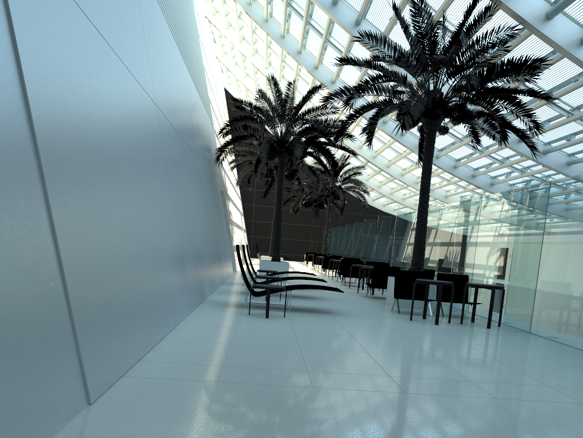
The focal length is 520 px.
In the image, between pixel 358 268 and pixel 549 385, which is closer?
pixel 549 385

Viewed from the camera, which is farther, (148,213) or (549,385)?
(148,213)

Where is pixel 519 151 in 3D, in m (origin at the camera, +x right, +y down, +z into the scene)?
(7.77, -2.26, 18.31)

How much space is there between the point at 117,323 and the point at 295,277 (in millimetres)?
8282

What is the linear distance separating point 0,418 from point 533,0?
1310cm

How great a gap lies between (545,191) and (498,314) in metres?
2.67

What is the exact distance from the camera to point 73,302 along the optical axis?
3523 millimetres

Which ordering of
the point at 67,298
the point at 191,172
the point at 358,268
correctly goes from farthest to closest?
1. the point at 358,268
2. the point at 191,172
3. the point at 67,298

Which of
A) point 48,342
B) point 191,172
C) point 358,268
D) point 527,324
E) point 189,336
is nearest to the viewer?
point 48,342

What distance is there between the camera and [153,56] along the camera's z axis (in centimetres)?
917

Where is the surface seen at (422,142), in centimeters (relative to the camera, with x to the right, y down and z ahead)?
(345, -196, 1421)

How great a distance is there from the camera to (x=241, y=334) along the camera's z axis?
6637 millimetres

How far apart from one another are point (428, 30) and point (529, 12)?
84.0 inches

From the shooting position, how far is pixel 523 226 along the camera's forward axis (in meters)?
9.06

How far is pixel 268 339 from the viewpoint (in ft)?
21.1

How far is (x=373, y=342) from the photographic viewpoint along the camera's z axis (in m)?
6.84

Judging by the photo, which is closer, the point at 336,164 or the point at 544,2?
the point at 544,2

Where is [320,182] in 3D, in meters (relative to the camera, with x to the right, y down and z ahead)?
(1.78, -2.12, 32.26)

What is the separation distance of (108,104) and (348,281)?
15.4m

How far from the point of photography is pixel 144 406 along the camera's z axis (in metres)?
3.49

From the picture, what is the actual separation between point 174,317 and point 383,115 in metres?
9.12

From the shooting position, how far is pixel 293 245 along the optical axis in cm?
4260

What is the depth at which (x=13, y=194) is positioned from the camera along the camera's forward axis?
3.05m
